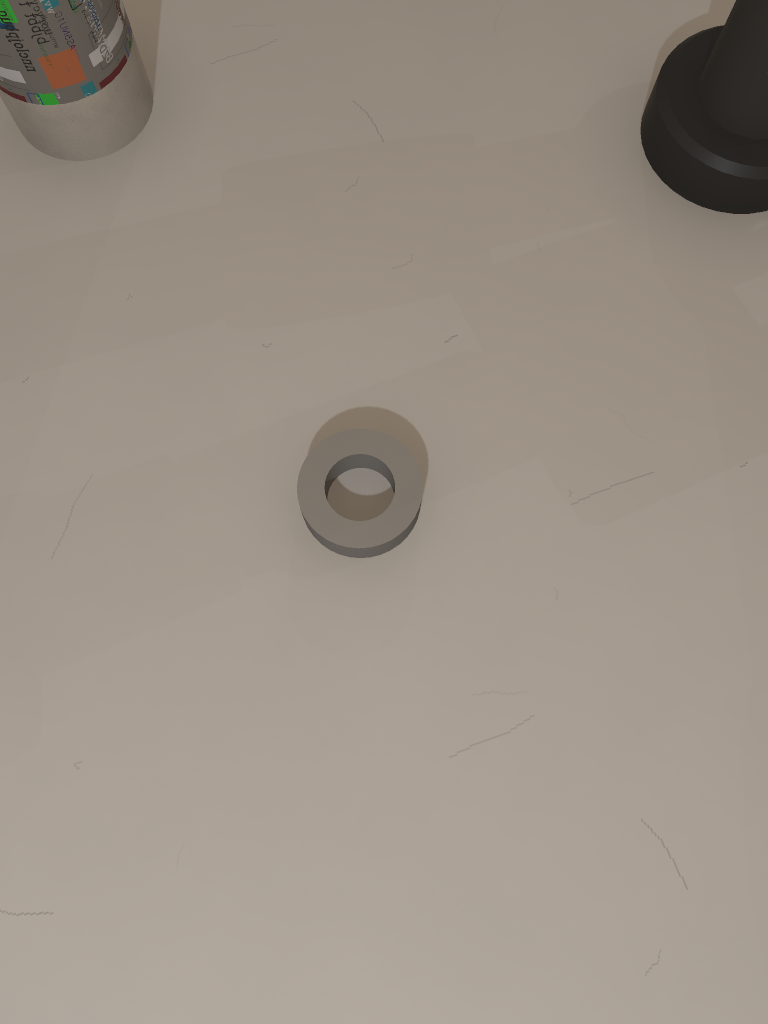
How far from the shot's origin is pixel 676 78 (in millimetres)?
418

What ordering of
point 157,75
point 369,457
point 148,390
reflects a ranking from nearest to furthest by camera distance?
point 369,457 < point 148,390 < point 157,75

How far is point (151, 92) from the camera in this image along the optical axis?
45.4cm

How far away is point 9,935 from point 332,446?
245 mm

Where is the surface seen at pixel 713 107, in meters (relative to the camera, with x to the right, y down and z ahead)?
(0.163, -0.200, 0.406)

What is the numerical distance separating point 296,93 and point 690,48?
0.209 metres

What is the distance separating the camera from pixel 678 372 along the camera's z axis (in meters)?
0.410

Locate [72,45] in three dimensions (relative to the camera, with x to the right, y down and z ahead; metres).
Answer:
(-0.144, -0.216, 0.380)

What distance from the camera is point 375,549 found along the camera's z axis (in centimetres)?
37.1

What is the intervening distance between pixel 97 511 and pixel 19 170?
0.660 ft

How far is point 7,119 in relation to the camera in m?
0.452

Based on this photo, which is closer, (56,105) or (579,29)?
(56,105)

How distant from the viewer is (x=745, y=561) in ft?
1.254

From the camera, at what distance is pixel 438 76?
1.513 feet

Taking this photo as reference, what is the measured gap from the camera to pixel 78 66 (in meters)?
0.391

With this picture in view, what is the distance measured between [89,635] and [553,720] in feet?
0.693

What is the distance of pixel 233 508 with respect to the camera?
0.389m

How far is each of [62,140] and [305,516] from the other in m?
0.245

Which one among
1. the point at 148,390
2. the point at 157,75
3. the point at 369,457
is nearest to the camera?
the point at 369,457

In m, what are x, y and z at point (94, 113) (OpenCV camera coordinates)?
(-0.147, -0.203, 0.418)

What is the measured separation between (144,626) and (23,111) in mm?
268

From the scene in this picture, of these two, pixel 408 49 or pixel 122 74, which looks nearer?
pixel 122 74
